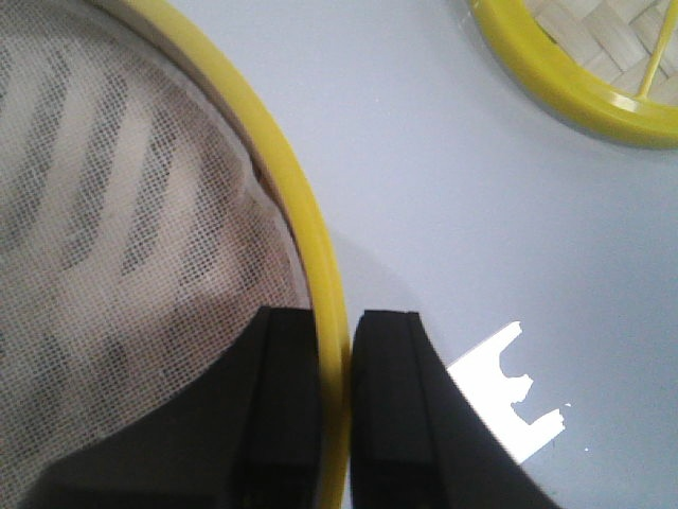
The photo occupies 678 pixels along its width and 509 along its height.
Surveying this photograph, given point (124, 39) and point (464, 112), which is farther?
point (464, 112)

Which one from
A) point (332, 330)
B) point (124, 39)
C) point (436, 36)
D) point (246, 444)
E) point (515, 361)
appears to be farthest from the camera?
point (436, 36)

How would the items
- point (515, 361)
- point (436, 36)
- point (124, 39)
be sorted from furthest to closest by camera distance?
point (436, 36) → point (515, 361) → point (124, 39)

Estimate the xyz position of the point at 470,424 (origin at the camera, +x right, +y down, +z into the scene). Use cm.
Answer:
(2.0, 2.9, 7.9)

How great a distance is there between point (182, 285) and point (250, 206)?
0.030m

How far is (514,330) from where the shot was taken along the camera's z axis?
0.246m

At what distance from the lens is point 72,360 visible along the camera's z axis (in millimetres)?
149

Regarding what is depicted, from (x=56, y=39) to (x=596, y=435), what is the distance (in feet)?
0.866

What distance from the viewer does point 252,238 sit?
14.9 cm

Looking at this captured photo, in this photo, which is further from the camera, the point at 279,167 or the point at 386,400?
the point at 279,167

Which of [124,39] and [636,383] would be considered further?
[636,383]

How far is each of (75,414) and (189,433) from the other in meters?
0.098

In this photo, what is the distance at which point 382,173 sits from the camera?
9.92 inches

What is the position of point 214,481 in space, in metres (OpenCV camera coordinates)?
(-0.014, 0.029, 0.060)

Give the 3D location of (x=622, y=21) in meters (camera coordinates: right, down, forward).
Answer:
(0.135, -0.099, 0.249)

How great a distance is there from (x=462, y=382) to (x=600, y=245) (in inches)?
3.83

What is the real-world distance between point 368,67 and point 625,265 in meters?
0.161

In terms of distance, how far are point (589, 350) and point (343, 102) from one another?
16.7 cm

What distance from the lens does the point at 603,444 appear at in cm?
24.1

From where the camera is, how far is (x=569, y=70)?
24.9cm

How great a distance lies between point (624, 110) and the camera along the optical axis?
250mm

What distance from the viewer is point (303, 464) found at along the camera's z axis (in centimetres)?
7.0

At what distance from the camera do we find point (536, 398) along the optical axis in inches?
9.52
